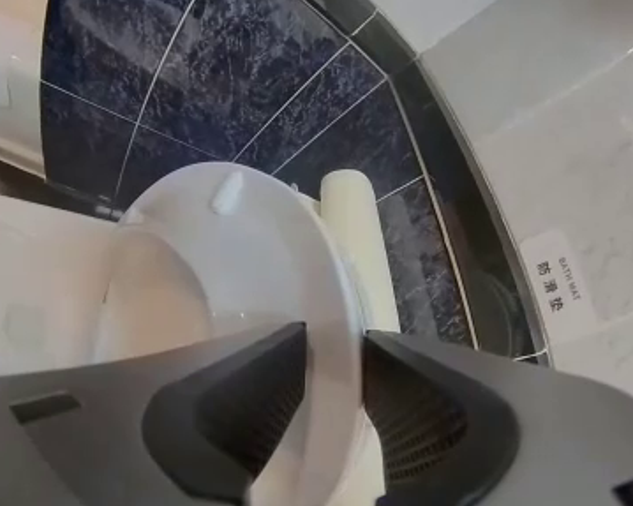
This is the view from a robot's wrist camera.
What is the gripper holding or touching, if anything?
The gripper's jaws are on either side of the rim of a white, rounded toilet seat or lid.
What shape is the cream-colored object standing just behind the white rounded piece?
Long and roughly cylindrical
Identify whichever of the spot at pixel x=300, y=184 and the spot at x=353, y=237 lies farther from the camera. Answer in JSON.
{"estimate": "spot at pixel x=300, y=184"}
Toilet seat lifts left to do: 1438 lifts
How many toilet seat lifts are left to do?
There are 1438 lifts left to do.
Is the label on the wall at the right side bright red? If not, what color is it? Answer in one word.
White
